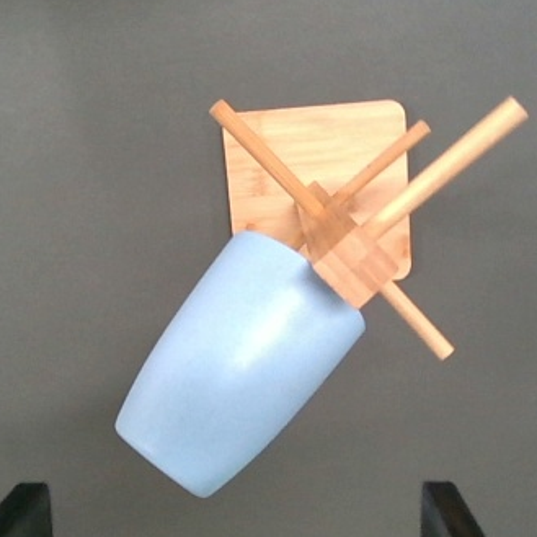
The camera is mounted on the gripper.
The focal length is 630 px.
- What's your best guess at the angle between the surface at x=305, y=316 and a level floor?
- 19°
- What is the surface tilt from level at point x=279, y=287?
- 31°
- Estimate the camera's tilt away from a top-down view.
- 11°
